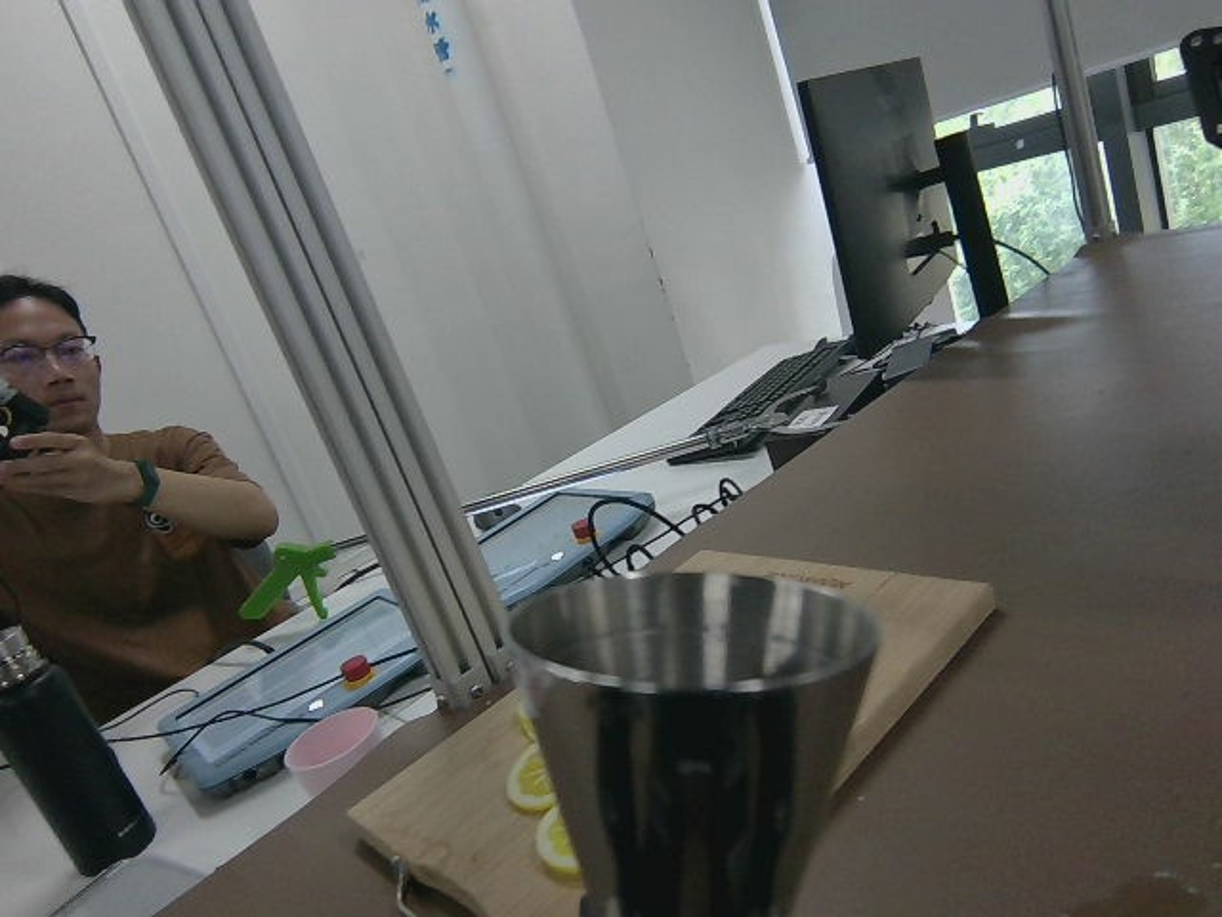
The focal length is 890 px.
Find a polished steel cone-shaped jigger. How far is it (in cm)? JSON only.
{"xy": [690, 698], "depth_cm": 15.0}
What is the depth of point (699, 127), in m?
2.626
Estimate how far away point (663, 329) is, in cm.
256.9
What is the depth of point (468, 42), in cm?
253.2
